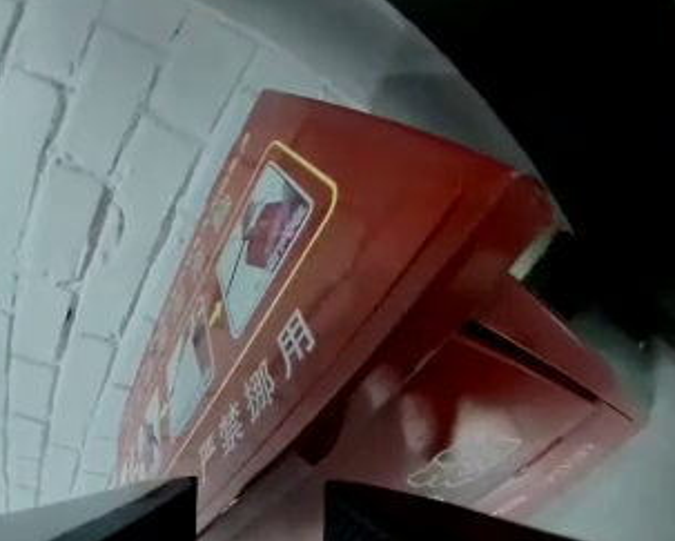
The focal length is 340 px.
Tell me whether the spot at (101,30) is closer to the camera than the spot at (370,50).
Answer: Yes
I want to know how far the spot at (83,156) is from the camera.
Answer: About 23.1 cm
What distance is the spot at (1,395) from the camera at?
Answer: About 28.7 cm
